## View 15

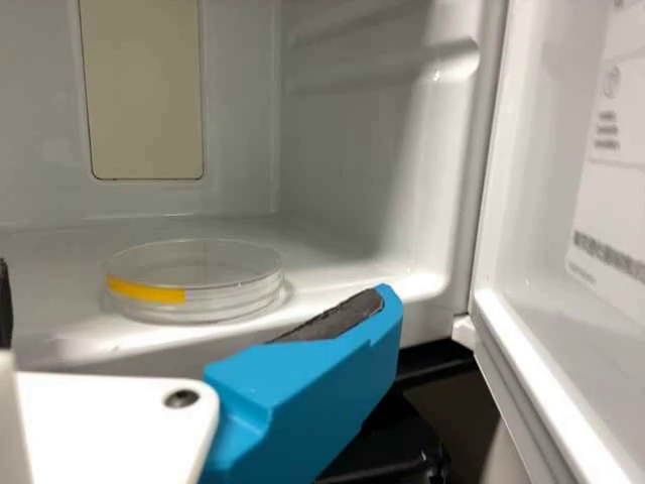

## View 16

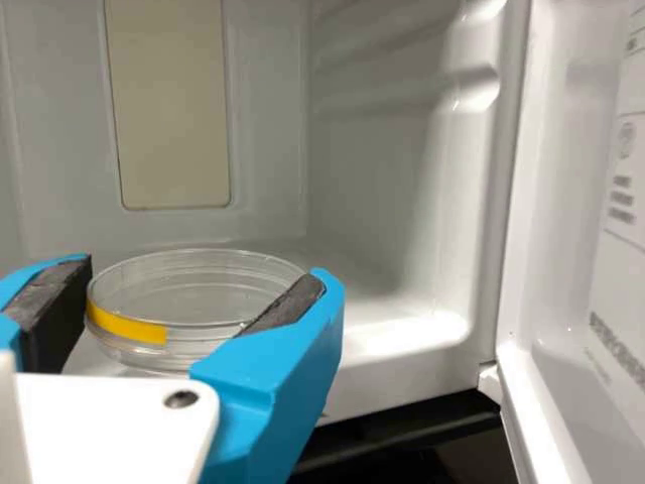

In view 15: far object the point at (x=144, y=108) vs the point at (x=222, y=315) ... point at (x=144, y=108)
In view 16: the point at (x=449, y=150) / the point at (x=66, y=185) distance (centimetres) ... 28.7
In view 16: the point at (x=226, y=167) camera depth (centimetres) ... 38.4
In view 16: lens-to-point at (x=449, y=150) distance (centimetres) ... 24.1
